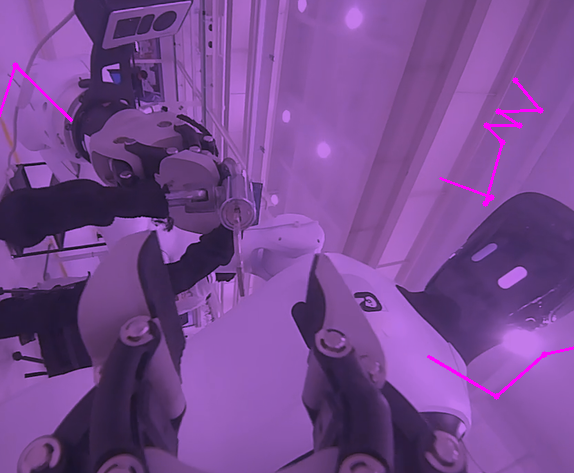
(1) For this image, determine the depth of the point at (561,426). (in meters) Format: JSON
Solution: {"answer_m": 3.37}
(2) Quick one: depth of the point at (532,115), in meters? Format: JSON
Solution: {"answer_m": 3.76}
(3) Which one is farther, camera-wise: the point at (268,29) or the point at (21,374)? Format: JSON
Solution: {"answer": "point at (268,29)"}
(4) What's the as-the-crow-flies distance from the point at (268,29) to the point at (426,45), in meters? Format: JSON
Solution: {"answer_m": 1.82}
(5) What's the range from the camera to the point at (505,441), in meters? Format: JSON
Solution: {"answer_m": 3.94}
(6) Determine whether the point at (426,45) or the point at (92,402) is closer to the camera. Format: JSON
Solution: {"answer": "point at (92,402)"}
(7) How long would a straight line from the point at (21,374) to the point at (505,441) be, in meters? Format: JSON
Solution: {"answer_m": 5.02}
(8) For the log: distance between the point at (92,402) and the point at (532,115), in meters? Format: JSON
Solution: {"answer_m": 4.71}
